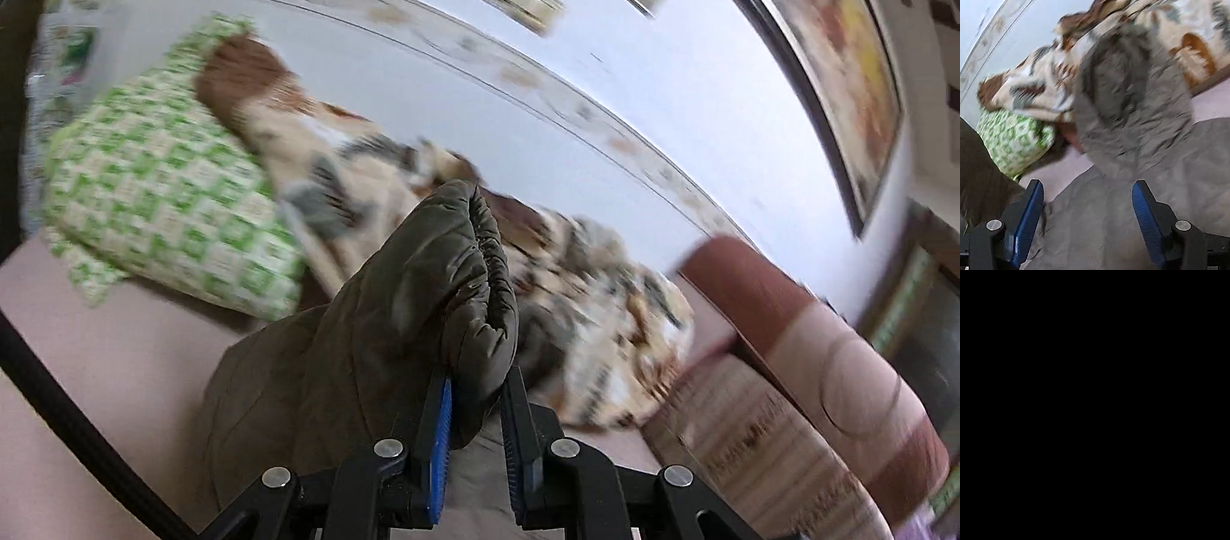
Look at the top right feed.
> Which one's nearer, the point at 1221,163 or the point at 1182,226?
The point at 1182,226
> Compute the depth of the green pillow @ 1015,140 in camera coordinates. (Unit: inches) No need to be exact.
24 inches
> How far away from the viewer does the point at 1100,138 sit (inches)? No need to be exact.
18 inches
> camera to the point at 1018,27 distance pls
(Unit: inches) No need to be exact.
29 inches
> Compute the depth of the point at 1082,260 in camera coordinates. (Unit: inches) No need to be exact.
12 inches
